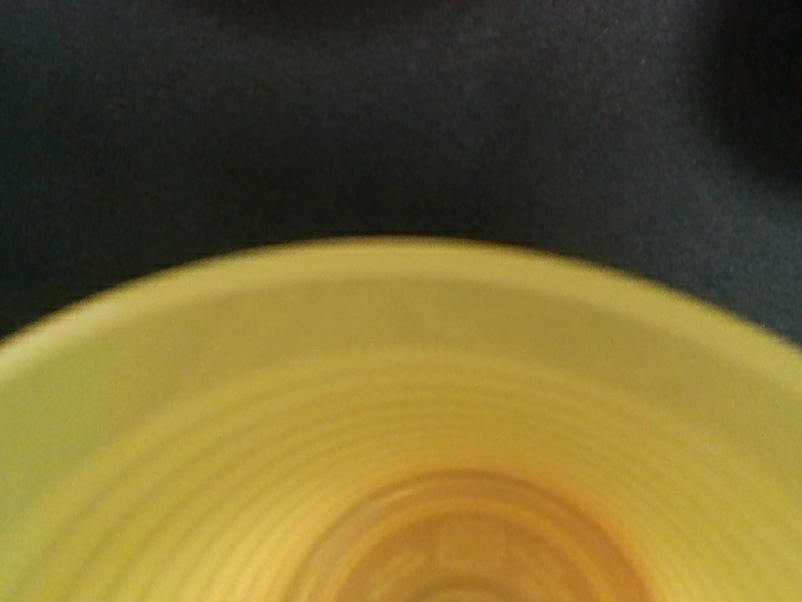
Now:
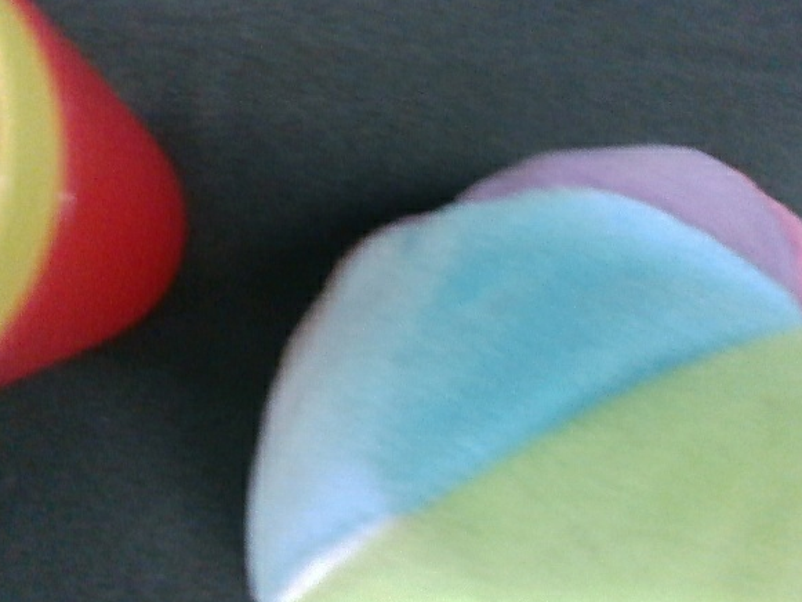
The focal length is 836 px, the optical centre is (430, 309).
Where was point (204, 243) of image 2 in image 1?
out of view
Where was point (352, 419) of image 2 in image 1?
out of view
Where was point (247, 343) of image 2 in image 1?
out of view
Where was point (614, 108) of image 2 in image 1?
out of view
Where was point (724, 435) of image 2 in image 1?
out of view
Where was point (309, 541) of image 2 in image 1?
out of view
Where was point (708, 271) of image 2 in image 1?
out of view
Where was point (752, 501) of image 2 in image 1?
out of view
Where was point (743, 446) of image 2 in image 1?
out of view
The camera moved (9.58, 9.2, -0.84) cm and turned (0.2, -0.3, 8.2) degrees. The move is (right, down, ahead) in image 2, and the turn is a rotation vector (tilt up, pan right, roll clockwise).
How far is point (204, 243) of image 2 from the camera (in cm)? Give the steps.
In image 1: out of view, so can't triangulate
Depth by eye: about 19.7 cm
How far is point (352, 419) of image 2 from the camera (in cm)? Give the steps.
In image 1: out of view, so can't triangulate
Depth by eye: about 10.7 cm
